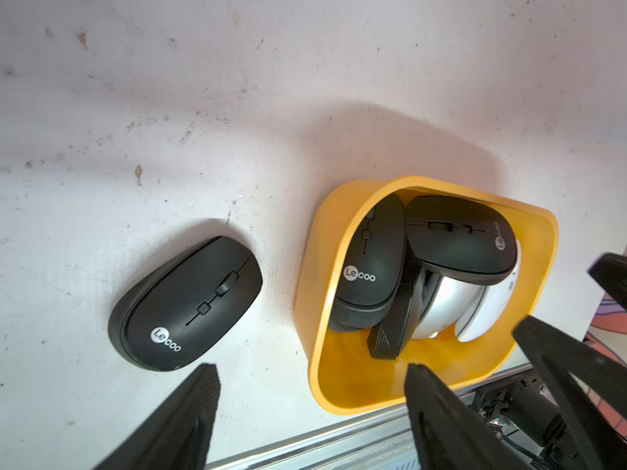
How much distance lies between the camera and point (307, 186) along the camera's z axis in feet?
0.65

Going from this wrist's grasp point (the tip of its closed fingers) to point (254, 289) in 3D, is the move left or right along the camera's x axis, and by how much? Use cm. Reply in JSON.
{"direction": "left", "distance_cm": 4.0}

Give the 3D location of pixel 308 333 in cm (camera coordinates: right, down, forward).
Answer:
(-0.4, 6.2, 17.9)

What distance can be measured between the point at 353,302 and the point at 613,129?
17.78 inches

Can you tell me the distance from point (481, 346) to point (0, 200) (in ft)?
1.28

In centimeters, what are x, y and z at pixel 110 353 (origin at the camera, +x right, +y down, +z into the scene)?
(-13.5, 7.4, 17.4)

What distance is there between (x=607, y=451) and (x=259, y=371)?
0.21 m

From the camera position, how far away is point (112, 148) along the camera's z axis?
0.467ft

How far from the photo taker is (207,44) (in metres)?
0.15

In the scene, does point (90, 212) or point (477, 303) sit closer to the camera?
point (90, 212)

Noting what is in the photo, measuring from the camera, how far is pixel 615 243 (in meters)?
0.47

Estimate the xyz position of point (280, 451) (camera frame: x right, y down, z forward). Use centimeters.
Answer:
(-3.4, 20.5, 26.8)

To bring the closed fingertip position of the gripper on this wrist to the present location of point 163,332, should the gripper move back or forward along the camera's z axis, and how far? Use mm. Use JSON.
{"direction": "forward", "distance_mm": 58}

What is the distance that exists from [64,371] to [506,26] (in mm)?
419

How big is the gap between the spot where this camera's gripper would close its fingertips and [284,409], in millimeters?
195

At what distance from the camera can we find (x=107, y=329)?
0.515ft

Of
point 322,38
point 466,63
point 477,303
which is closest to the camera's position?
point 322,38

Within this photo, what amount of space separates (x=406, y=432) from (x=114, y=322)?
0.38 meters

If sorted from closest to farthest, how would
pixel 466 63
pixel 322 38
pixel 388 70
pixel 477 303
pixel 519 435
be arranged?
pixel 322 38, pixel 388 70, pixel 466 63, pixel 477 303, pixel 519 435

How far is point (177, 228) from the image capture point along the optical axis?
6.61 inches

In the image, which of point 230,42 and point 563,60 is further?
point 563,60

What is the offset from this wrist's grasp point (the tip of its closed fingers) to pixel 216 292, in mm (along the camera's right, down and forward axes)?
(-60, -15, 70)

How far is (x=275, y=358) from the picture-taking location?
0.23 meters

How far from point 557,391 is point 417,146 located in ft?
0.58

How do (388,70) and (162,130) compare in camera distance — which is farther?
(388,70)

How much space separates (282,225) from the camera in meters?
0.20

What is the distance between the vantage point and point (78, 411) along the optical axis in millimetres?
177
